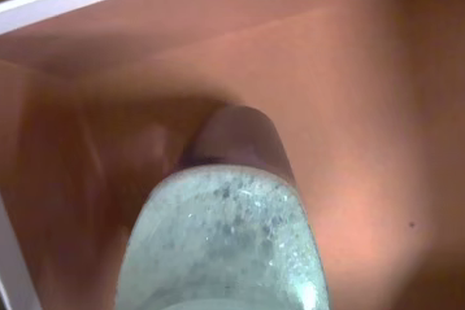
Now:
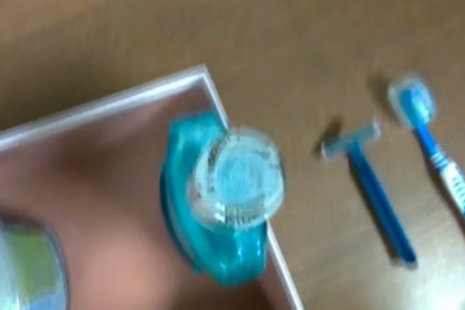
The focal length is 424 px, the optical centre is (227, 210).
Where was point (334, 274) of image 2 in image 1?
out of view
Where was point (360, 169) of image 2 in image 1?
out of view
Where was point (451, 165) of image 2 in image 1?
out of view
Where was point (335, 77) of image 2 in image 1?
out of view
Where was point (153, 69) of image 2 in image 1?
out of view
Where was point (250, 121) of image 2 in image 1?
out of view
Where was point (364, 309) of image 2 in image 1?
out of view
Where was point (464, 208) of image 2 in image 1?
out of view
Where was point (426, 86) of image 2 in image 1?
out of view
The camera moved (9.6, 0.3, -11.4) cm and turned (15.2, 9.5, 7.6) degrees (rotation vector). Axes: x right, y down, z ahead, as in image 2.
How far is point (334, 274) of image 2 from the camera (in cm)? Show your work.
Match in image 1: out of view, so can't triangulate
Estimated depth: about 32.3 cm
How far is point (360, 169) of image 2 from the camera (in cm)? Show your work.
Match in image 1: out of view, so can't triangulate
Estimated depth: about 32.8 cm
